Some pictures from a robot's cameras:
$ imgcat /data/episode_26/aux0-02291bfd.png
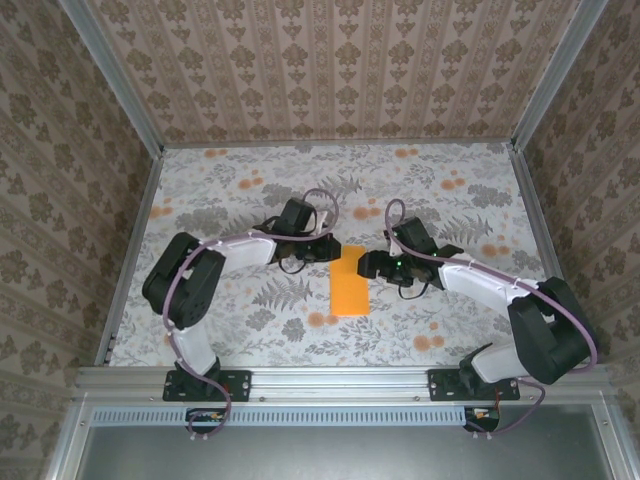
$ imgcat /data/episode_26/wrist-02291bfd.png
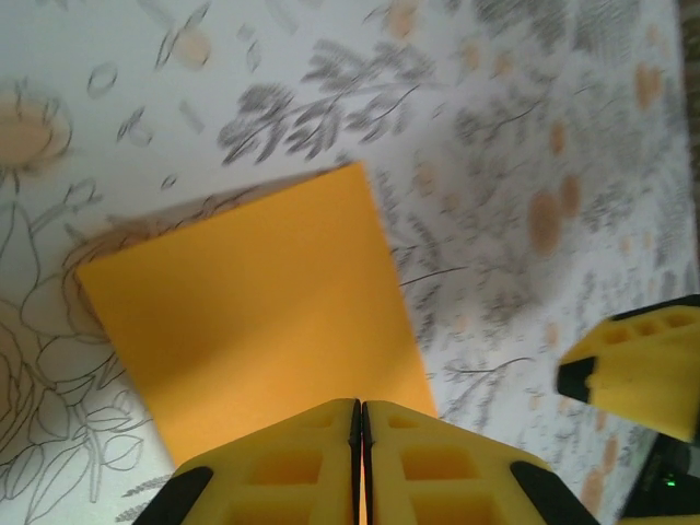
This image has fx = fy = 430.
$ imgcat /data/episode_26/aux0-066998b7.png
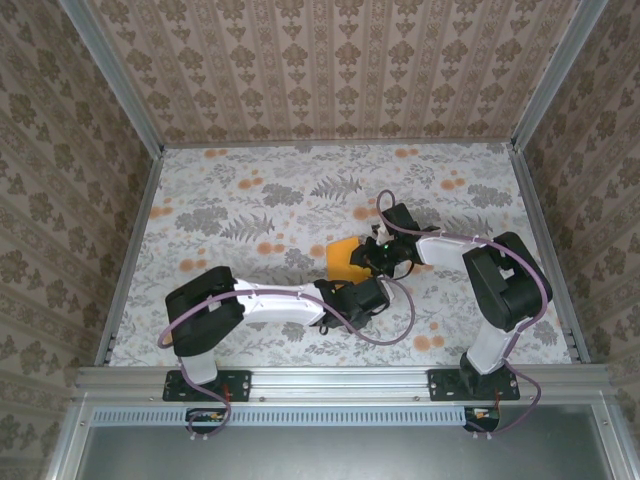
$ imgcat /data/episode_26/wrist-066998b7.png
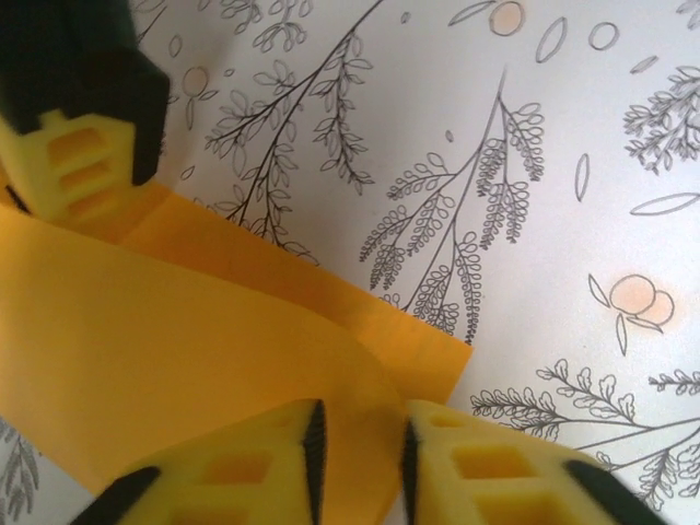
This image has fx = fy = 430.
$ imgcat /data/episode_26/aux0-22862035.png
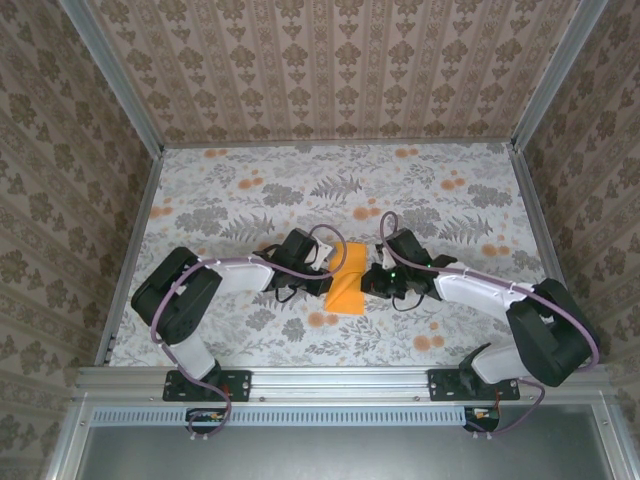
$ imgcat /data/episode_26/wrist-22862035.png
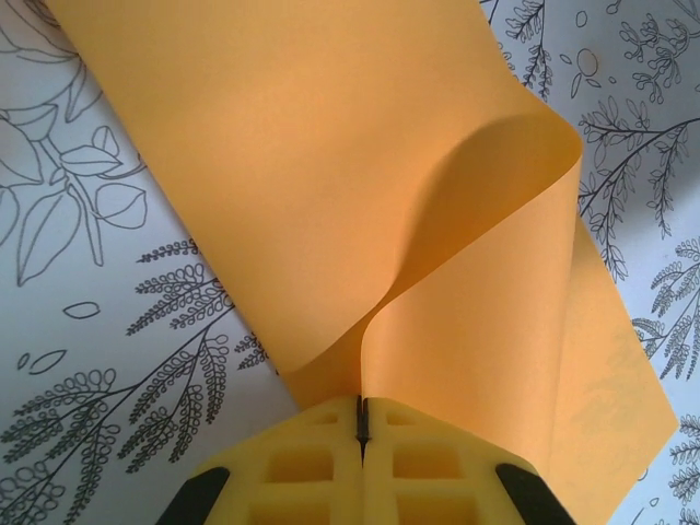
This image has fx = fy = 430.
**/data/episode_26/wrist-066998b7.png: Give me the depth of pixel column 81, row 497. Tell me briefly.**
Somewhere near 14cm.

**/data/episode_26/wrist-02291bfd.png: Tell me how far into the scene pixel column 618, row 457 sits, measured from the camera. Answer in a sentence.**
The camera is 33cm from pixel column 618, row 457.

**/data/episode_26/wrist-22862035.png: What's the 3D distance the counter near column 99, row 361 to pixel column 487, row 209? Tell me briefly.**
approx 9cm

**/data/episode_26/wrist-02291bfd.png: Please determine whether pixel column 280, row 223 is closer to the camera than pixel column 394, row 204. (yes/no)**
yes

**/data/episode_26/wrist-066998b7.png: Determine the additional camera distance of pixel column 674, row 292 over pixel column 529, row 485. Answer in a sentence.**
It's 4cm farther away.

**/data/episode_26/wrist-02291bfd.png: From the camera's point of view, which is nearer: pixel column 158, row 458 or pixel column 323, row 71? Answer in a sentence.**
Pixel column 158, row 458 is in front.

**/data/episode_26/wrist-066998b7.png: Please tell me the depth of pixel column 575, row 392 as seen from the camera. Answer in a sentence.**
Its depth is about 10cm.

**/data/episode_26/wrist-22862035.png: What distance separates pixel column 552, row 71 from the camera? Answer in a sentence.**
I'd say 13cm.

